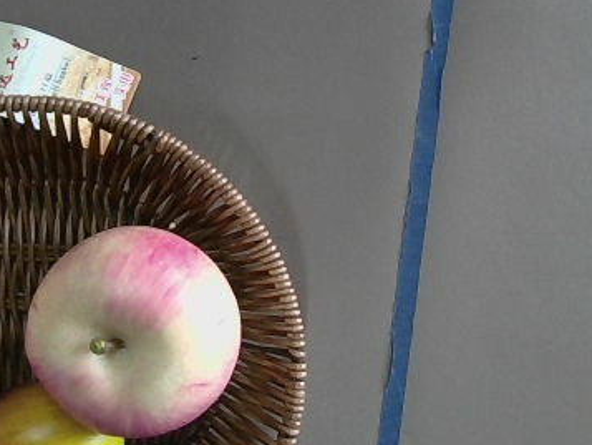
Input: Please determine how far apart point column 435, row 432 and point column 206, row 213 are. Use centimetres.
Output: 15.2
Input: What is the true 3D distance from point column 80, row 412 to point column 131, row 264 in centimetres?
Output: 5.9
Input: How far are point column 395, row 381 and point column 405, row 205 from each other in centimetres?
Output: 8.3
